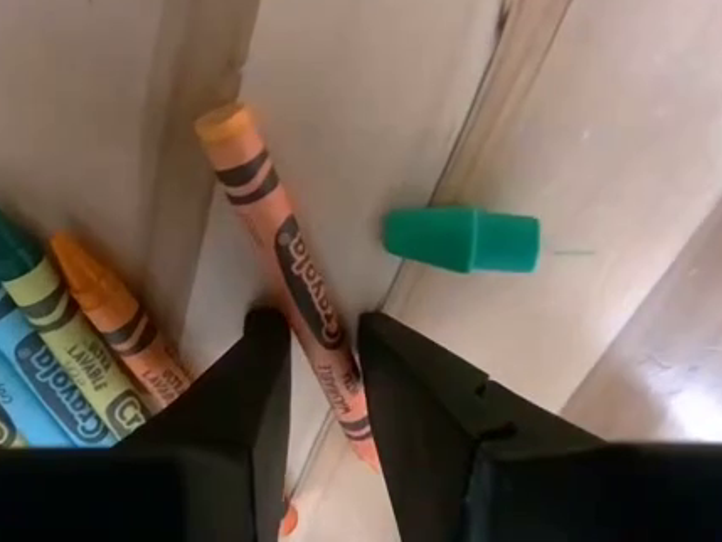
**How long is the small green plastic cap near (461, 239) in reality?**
I make the small green plastic cap near (461, 239) about 1 in.

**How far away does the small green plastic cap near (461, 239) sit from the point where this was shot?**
About 4 in from the camera.

